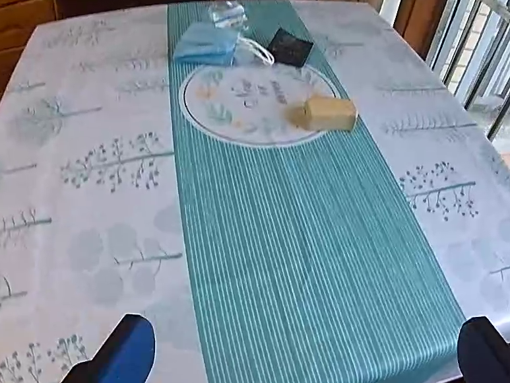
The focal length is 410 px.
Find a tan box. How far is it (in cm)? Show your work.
Pixel: (326, 113)
Edge pixels: (303, 112), (356, 114)
Size in pixels = √((356 − 303)² + (114 − 112)²) = 53 px
True size ≈ 6.2 cm
Distance = focal length × true size / size in pixels = 410 × 6.2 / 53 = 48.0 cm
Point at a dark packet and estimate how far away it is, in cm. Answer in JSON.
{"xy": [290, 47], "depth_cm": 57.0}
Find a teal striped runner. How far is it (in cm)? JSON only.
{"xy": [302, 237], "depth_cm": 37.7}
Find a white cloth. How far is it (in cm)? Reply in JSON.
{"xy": [78, 184], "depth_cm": 37.2}
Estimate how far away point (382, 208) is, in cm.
41.5
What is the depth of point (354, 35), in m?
0.649
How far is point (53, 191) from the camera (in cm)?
36.2
